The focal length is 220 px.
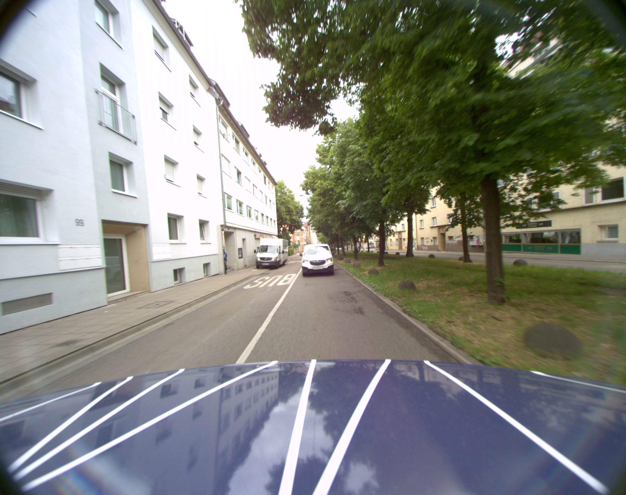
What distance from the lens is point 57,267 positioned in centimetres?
574

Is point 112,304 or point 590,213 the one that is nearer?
point 112,304

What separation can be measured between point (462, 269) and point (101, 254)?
549 inches

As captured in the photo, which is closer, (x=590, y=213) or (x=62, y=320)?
(x=62, y=320)

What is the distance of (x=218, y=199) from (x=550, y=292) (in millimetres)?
16292

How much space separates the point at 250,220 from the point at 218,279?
9944 millimetres

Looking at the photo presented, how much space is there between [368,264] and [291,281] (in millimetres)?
6899

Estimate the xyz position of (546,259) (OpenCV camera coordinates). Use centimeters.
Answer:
(1628, 66, 1538)

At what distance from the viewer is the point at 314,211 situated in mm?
27748

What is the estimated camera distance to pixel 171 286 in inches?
401

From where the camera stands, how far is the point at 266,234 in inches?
1149

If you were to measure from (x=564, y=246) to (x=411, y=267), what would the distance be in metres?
14.3

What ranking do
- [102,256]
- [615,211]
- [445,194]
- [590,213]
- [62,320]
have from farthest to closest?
[590,213] > [615,211] > [102,256] > [62,320] > [445,194]

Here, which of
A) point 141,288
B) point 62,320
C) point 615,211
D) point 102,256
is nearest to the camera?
point 62,320

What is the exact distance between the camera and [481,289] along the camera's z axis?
20.0 ft

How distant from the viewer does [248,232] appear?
21421 millimetres

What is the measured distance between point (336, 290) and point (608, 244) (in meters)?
18.6

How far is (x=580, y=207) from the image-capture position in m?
15.0

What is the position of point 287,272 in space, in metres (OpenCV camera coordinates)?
(-2.02, 1.65, 16.29)

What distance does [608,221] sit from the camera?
544 inches

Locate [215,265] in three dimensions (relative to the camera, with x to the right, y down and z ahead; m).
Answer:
(-6.62, 1.04, 14.72)

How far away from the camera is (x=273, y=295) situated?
328 inches

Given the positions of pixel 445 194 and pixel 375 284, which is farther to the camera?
pixel 375 284
